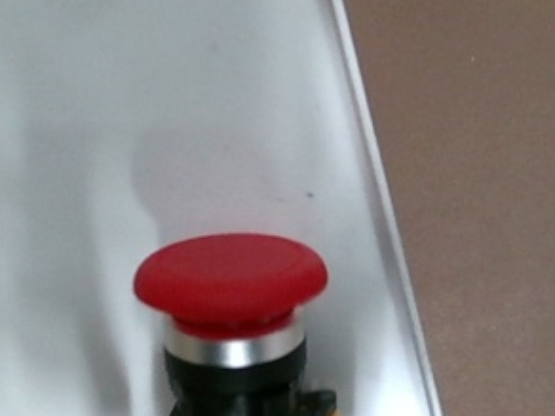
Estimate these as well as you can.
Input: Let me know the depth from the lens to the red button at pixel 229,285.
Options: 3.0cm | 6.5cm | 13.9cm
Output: 13.9cm
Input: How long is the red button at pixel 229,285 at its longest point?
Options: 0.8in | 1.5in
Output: 1.5in
